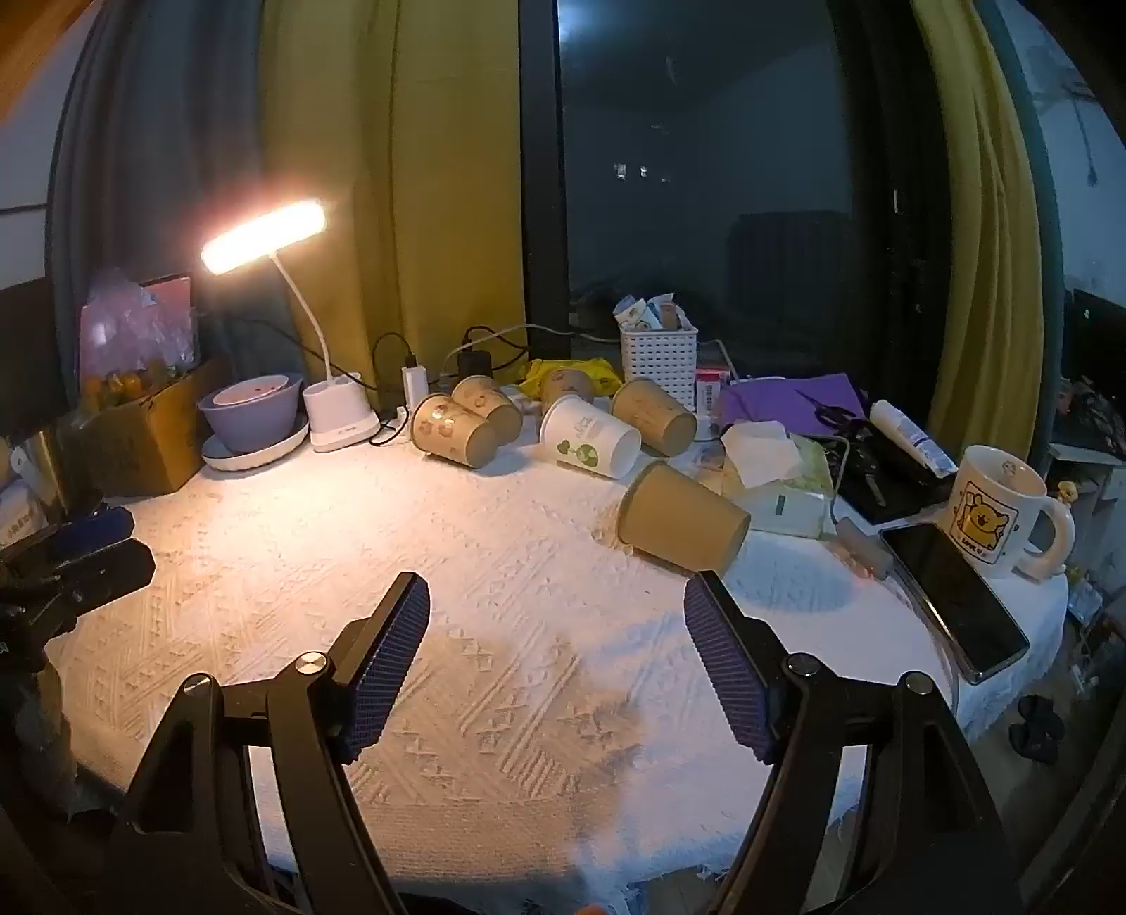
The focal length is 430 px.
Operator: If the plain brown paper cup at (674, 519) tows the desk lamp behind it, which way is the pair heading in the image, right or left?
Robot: right
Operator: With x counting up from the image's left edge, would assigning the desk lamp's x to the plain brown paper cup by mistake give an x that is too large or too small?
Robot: too small
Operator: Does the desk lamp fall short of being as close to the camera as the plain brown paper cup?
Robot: yes
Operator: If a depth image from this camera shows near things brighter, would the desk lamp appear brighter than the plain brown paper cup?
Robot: no
